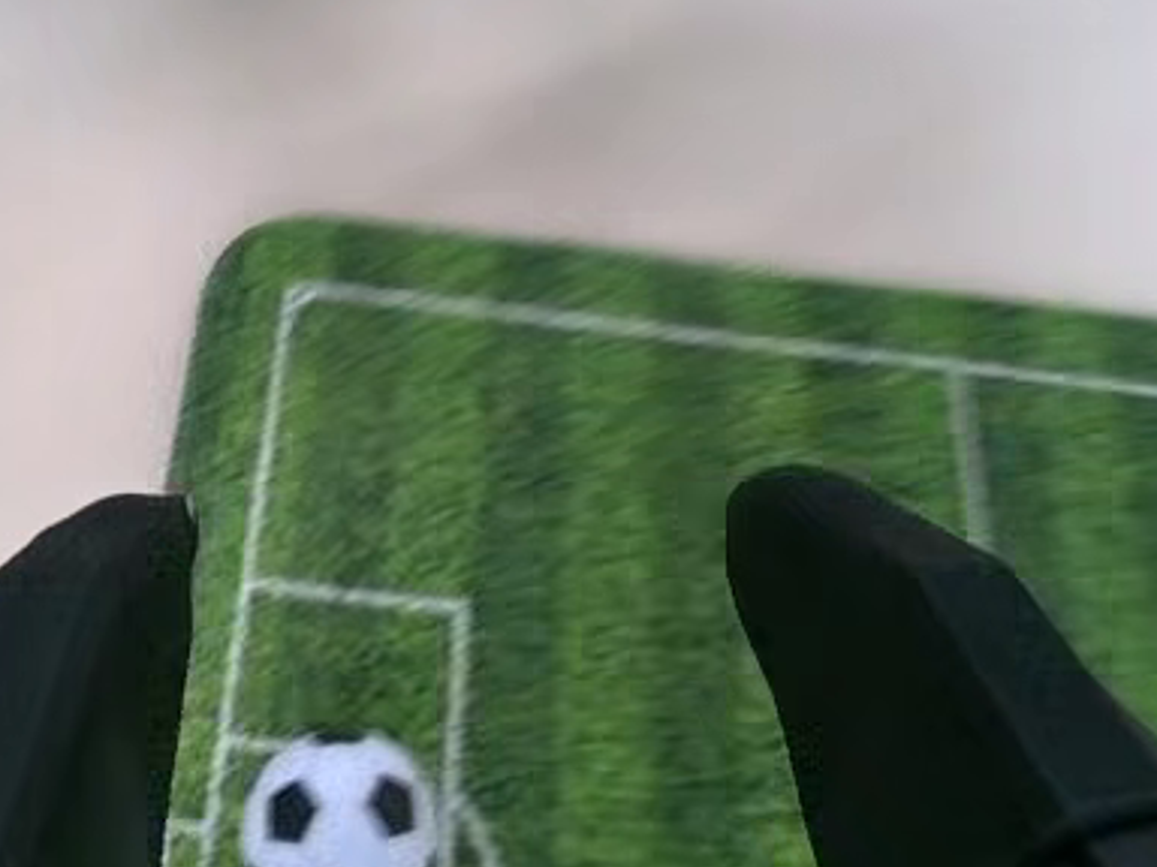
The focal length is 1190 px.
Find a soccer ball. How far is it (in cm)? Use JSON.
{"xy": [338, 817], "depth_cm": 15.9}
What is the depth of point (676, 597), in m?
0.175
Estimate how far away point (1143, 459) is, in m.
0.190
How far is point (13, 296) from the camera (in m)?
0.192
